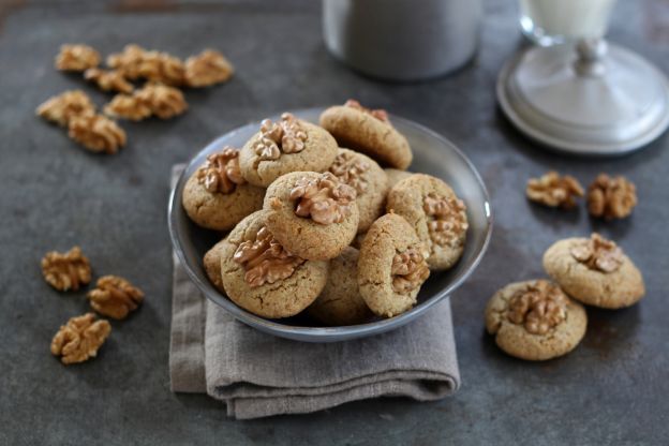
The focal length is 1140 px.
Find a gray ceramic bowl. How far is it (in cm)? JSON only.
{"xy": [432, 288], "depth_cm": 61.9}
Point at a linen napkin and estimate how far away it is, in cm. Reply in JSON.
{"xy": [302, 363], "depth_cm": 61.0}
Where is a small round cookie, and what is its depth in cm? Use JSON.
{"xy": [267, 271], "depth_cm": 57.0}
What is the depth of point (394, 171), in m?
0.643
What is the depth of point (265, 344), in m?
0.618
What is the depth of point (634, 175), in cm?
76.9
